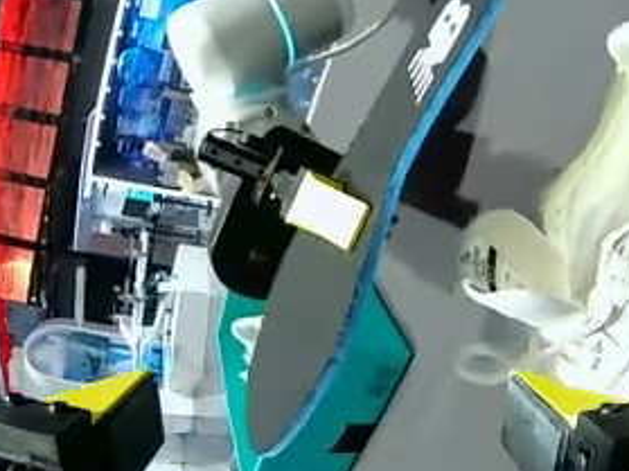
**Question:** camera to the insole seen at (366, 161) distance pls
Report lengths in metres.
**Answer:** The insole seen at (366, 161) has a depth from the camera of 0.224 metres.

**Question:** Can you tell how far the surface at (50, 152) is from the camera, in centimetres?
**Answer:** The depth of the surface at (50, 152) is 521.6 centimetres.

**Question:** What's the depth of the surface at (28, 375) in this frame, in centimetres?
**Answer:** Looking through the camera, the surface at (28, 375) is about 463.8 centimetres away.

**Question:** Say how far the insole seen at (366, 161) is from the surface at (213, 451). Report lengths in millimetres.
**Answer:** The actual distance between the insole seen at (366, 161) and the surface at (213, 451) is close to 5186 millimetres.

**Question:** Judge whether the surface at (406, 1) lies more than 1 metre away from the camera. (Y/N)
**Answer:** N.

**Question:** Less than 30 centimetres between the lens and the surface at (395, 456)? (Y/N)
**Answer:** N.

